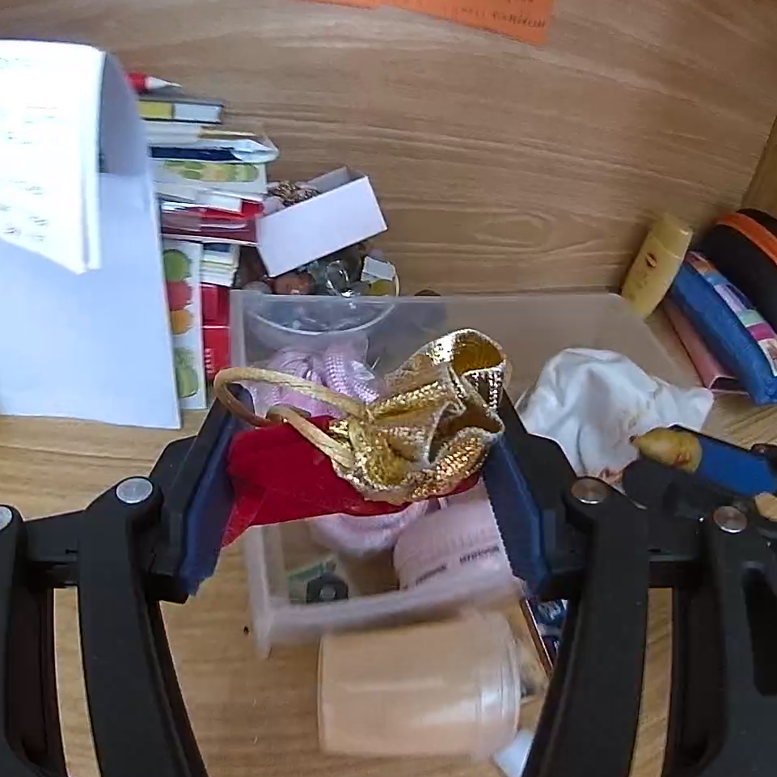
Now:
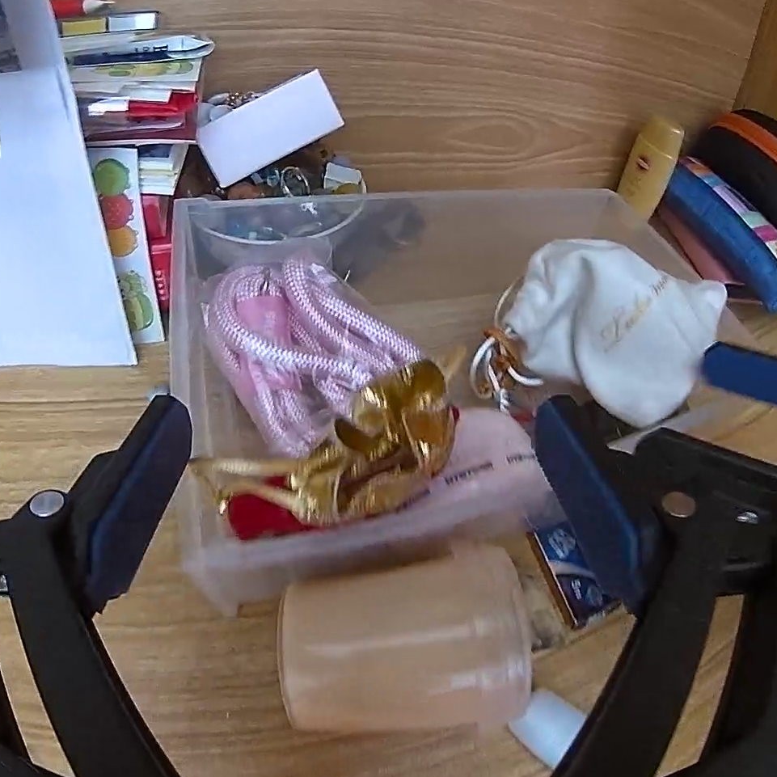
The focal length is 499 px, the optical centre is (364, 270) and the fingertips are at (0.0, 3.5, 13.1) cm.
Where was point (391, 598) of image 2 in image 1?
[411, 648]
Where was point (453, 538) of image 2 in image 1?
[463, 605]
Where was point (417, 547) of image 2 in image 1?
[433, 611]
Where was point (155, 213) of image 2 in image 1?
[211, 299]
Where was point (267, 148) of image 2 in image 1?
[315, 247]
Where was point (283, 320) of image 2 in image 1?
[322, 403]
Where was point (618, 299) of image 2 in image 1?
[621, 404]
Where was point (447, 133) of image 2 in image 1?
[475, 226]
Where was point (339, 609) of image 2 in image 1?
[368, 653]
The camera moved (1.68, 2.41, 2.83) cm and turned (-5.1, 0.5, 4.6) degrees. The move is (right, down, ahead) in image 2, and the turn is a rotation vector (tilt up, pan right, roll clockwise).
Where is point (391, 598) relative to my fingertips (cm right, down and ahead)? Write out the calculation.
Same point in image 1: (411, 648)
Lens distortion: too large to triangulate
Depth by eye ~ 11.3 cm
Right of the camera ~ 0.7 cm
Down from the camera ~ 8.8 cm
From the fingertips = (right, down, depth) - fingertips = (0.7, 8.8, 11.3) - (0.0, 3.5, 13.1) = (0.7, 5.3, -1.8) cm
If I closed now, would that point be between the fingertips? no
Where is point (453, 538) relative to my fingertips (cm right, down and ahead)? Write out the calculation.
Same point in image 1: (463, 605)
Lens distortion: too large to triangulate
Depth by eye ~ 13.6 cm
Right of the camera ~ 2.8 cm
Down from the camera ~ 8.3 cm
From the fingertips = (right, down, depth) - fingertips = (2.8, 8.3, 13.6) - (0.0, 3.5, 13.1) = (2.8, 4.8, 0.5) cm
If I closed now, would that point be between the fingertips? no
